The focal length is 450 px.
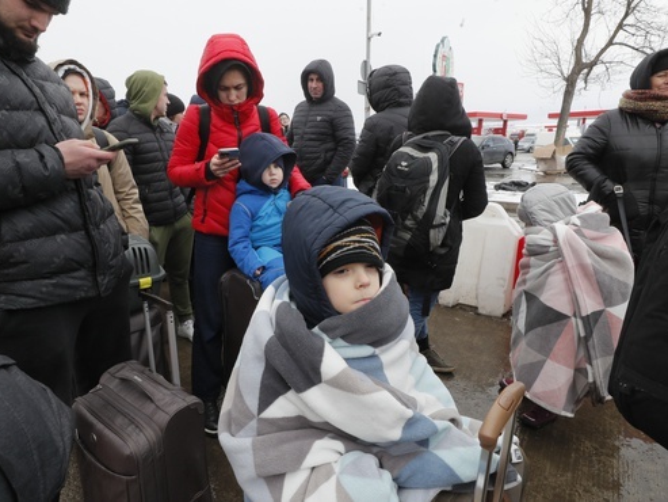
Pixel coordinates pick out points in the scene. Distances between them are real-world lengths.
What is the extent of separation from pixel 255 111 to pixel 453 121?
3.84ft

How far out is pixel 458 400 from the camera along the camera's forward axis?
2809 mm

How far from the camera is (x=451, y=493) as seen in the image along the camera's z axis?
45.1 inches

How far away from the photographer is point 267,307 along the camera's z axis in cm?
134

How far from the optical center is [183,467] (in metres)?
1.52

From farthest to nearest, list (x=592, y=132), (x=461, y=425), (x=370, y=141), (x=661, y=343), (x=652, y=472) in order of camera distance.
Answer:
(x=370, y=141)
(x=592, y=132)
(x=652, y=472)
(x=461, y=425)
(x=661, y=343)

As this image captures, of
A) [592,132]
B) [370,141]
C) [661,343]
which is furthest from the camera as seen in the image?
[370,141]

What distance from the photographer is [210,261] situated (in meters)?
2.30

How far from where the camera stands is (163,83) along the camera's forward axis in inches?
125

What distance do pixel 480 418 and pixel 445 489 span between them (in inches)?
64.7

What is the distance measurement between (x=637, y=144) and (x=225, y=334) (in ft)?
9.05

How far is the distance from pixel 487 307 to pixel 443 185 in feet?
5.56

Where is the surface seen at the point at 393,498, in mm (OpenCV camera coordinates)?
(141, 592, 1078)

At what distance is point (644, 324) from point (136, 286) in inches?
78.9

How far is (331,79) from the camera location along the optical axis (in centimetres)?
440

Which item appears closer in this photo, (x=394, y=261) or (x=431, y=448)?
(x=431, y=448)

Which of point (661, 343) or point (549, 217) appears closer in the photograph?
point (661, 343)

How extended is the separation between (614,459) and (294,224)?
84.2 inches

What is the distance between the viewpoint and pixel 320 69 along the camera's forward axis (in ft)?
14.2

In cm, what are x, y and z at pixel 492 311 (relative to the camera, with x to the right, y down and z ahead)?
(134, 51, 387)

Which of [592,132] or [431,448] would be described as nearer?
[431,448]

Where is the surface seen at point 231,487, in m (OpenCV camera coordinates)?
(-0.48, 1.11, 2.08)

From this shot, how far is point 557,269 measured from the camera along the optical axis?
231 centimetres
